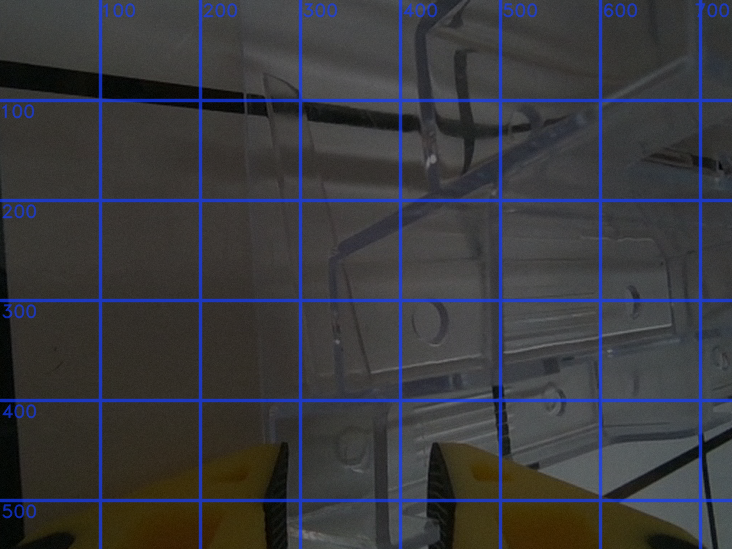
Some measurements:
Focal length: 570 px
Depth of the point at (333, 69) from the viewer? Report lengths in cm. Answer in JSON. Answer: {"value_cm": 11.6}
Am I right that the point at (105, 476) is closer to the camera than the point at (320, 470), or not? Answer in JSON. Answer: {"value": true}
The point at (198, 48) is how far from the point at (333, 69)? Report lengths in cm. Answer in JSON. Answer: {"value_cm": 2.9}
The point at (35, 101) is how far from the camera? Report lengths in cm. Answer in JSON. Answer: {"value_cm": 8.3}
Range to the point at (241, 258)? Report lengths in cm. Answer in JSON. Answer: {"value_cm": 10.0}
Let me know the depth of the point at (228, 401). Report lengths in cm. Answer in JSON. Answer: {"value_cm": 9.7}
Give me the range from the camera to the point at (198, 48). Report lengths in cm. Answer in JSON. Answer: {"value_cm": 9.9}
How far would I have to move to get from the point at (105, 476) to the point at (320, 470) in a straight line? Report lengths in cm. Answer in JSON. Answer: {"value_cm": 3.7}
